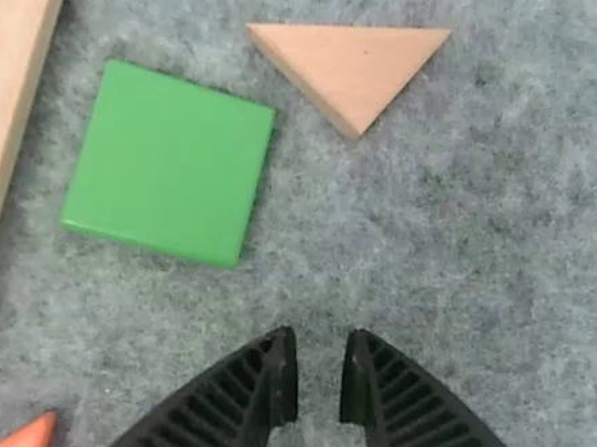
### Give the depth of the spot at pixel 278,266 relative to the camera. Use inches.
That's 5.3 inches.

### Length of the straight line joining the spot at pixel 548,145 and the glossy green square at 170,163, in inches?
Straight line: 3.6 inches.

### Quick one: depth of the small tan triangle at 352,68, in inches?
About 5.3 inches.

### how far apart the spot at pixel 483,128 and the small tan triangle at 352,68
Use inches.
My estimate is 1.5 inches.

